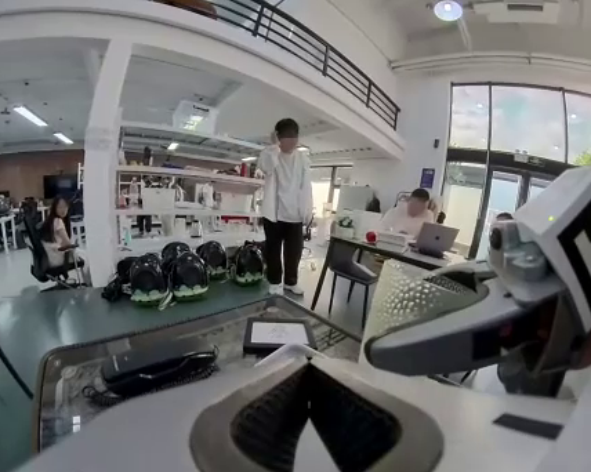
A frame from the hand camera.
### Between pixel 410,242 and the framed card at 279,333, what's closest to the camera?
the framed card at 279,333

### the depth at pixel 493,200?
roughly 3.15 meters

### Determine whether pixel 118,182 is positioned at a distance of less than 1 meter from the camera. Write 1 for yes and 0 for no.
0

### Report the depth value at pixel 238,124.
roughly 4.14 meters

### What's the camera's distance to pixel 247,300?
roughly 1.81 meters

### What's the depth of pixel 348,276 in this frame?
roughly 1.59 meters

